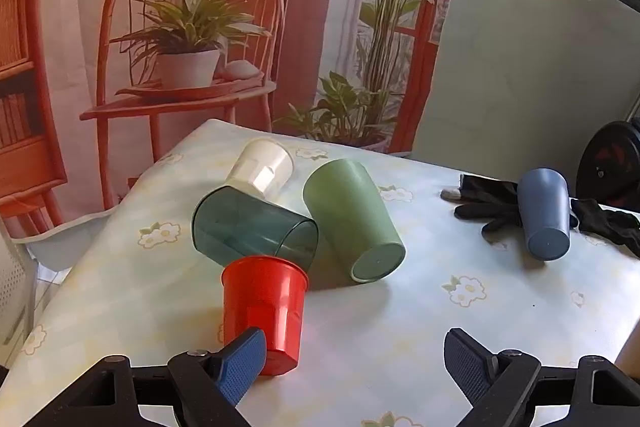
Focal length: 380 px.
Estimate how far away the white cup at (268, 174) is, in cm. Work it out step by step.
Physical size ≈ 5.5 cm
Opposite edges: (239, 156), (284, 184)
Size in pixels = √((284 − 239)² + (184 − 156)²) = 53 px
Distance = focal length × physical size / size in pixels = 380 × 5.5 / 53 = 39.4 cm
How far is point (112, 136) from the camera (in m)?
0.670
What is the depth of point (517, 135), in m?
1.400
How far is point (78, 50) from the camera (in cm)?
50.9
